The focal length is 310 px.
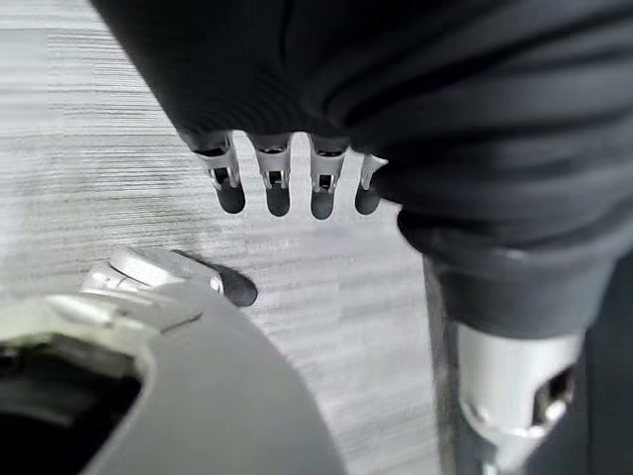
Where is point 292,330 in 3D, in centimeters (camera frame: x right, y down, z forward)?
(-6.3, 15.2, 62.5)

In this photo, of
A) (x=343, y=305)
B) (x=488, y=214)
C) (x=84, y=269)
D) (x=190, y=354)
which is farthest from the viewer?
(x=343, y=305)

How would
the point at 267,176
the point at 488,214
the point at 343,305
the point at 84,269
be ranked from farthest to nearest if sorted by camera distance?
the point at 343,305 → the point at 84,269 → the point at 267,176 → the point at 488,214

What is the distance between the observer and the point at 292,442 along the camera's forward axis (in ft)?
0.390

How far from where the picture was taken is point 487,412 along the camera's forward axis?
0.278ft

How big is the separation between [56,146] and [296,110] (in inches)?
23.77

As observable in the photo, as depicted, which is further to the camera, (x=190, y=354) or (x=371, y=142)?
(x=190, y=354)

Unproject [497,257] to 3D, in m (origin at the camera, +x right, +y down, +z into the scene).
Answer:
(0.036, 0.001, 0.064)

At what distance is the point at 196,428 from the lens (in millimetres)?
104

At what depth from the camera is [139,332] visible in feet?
0.540

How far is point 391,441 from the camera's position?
2.362ft

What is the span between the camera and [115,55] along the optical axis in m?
0.512

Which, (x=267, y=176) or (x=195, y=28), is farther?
(x=267, y=176)

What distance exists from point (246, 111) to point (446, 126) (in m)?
0.058

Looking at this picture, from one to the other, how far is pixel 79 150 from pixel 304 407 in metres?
0.579

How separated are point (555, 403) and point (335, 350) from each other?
0.603 metres

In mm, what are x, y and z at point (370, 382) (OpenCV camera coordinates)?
(104, 284, 690)

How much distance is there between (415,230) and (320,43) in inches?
1.83

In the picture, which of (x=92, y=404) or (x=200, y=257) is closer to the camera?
(x=92, y=404)

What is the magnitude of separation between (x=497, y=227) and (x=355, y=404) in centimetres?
70.6

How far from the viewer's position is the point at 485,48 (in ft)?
0.182

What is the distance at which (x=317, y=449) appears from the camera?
0.129 meters

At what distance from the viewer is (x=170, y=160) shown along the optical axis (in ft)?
1.777
